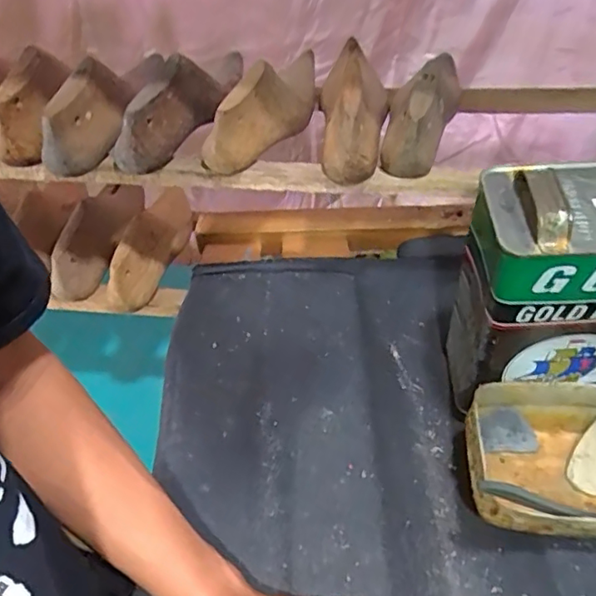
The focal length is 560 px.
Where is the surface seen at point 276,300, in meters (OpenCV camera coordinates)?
(-0.026, 0.003, 0.686)

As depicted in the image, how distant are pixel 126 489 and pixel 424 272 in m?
0.446

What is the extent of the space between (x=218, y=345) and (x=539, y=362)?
1.117 feet

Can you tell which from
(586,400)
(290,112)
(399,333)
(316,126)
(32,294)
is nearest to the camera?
(32,294)

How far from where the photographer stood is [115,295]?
26.57 inches

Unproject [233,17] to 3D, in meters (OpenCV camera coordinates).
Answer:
(-0.093, -0.406, 0.814)

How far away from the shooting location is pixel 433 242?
74.6 centimetres

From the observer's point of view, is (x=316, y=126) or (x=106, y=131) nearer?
(x=106, y=131)

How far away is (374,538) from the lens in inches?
19.76

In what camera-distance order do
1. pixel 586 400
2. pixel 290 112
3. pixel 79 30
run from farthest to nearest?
pixel 79 30, pixel 290 112, pixel 586 400

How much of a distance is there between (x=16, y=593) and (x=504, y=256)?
1.172 ft

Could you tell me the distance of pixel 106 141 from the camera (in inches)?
22.11

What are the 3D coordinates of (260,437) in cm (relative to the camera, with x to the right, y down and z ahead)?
(-3.8, 14.1, 57.1)

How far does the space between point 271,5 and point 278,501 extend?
701mm

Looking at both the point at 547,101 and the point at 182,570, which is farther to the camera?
the point at 547,101

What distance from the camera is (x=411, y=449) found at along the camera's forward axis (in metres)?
0.594

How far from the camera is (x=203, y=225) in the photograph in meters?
0.796

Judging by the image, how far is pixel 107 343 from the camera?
0.981 meters

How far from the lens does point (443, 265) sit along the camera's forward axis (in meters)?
0.703

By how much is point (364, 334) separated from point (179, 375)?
221mm

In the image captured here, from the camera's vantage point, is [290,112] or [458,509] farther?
[290,112]

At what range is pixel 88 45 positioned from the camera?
85.1 cm

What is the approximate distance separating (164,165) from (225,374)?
23.1cm
